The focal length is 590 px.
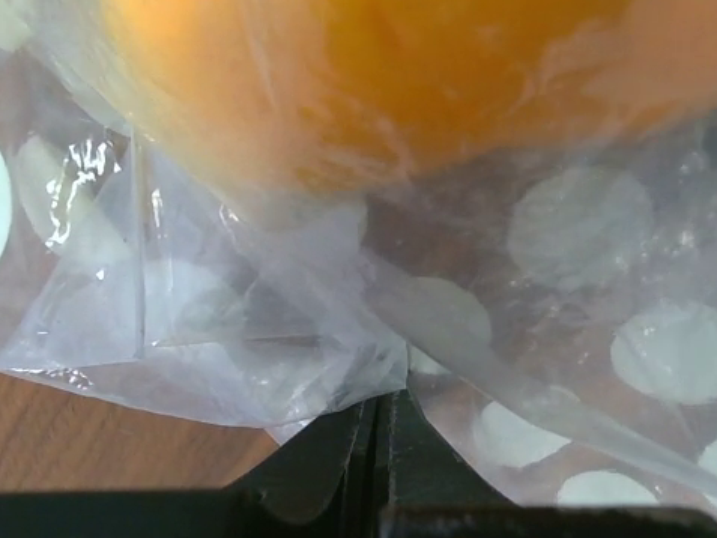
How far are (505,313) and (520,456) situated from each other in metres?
0.049

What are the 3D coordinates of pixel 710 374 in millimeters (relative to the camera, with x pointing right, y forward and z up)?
(85, 133, -26)

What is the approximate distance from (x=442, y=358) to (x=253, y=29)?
8.4 centimetres

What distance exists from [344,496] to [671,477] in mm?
120

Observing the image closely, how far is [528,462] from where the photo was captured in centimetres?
15.9

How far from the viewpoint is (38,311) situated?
0.496ft

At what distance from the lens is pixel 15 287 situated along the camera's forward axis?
0.149 m

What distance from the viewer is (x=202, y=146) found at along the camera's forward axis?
12.6cm

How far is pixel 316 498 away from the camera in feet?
0.240

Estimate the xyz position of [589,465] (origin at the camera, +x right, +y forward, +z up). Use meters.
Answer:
(0.064, 0.155, -0.054)

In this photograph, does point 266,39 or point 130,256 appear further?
point 130,256

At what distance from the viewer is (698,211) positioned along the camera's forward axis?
4.53 inches

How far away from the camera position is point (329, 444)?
95 mm

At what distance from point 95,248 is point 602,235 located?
0.114 metres

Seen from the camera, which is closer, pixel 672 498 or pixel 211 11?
pixel 211 11

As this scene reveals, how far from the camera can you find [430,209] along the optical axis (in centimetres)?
12.5
